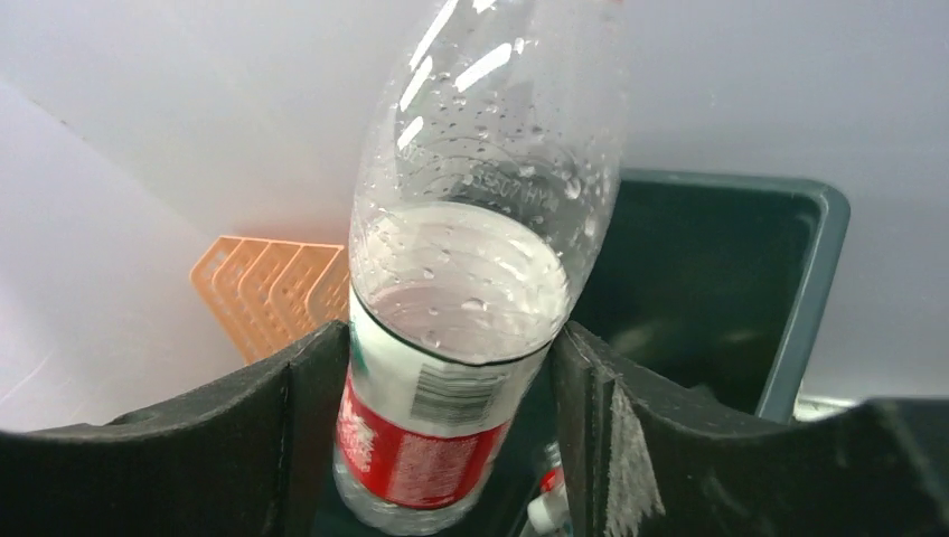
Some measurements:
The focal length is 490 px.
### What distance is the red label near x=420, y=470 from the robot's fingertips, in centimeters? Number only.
4

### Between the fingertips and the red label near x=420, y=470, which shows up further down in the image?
the red label near x=420, y=470

